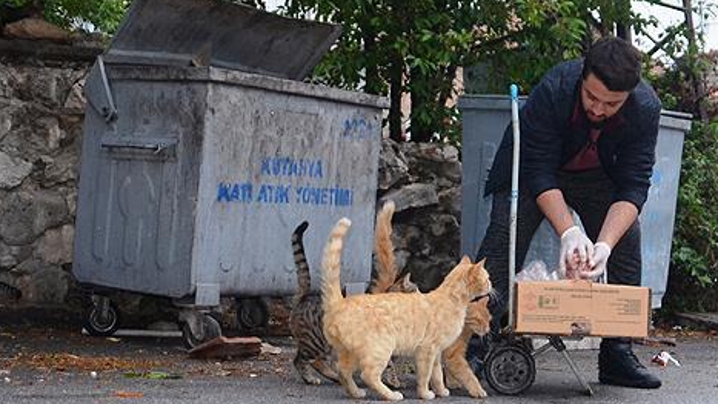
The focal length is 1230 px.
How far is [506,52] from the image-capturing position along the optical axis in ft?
32.8

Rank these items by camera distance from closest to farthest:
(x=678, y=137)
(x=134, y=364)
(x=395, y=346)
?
(x=395, y=346)
(x=134, y=364)
(x=678, y=137)

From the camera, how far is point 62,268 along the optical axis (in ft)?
27.2

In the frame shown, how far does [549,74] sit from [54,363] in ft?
9.50

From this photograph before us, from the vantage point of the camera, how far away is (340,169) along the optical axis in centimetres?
785

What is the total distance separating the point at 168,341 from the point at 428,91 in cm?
342

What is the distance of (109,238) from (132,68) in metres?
1.03

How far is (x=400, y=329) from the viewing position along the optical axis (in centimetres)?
514

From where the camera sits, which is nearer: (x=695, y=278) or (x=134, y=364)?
(x=134, y=364)

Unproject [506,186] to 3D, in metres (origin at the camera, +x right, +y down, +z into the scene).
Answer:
(0.72, -0.08, 6.04)

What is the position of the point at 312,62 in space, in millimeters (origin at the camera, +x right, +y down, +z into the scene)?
(-325, -985, 8598)

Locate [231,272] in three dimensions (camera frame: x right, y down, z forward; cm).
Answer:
(-74, 41, 710)

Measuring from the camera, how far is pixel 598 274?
554 cm

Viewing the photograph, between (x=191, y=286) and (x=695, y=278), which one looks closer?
(x=191, y=286)

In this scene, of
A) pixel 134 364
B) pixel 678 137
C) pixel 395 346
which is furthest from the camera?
pixel 678 137

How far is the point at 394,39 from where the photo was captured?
987cm

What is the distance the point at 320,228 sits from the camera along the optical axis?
7704mm

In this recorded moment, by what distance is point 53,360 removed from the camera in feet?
21.0

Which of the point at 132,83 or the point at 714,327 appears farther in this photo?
the point at 714,327

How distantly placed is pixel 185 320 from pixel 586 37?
5005mm

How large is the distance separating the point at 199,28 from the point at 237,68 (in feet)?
1.91

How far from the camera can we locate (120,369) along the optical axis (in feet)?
20.3

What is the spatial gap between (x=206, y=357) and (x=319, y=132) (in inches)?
67.9
